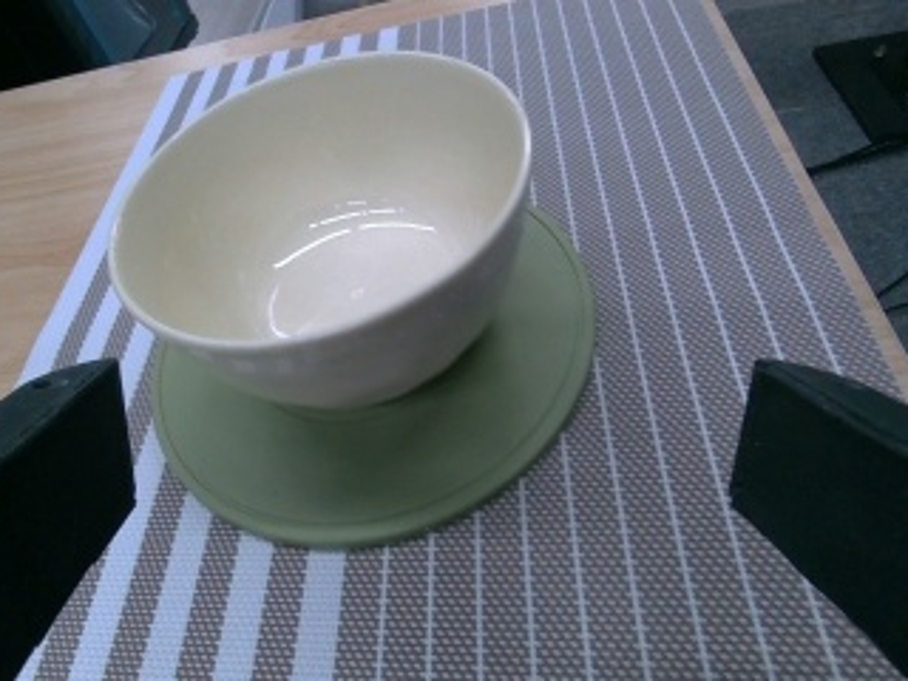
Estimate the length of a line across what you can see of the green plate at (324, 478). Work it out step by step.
Real span ≈ 14.0 cm
Edge pixels: (184, 482), (593, 327)
Span in the image = √((593 − 184)² + (482 − 327)²) = 437 px
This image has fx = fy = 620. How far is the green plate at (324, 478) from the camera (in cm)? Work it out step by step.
Depth = focal length × real span / span in the image = 620 × 14.0 / 437 = 19.9 cm
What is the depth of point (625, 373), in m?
0.190
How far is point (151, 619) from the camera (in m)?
0.179
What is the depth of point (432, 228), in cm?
22.0
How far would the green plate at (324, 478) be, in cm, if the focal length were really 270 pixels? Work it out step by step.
Depth = focal length × real span / span in the image = 270 × 14.0 / 437 = 8.6 cm
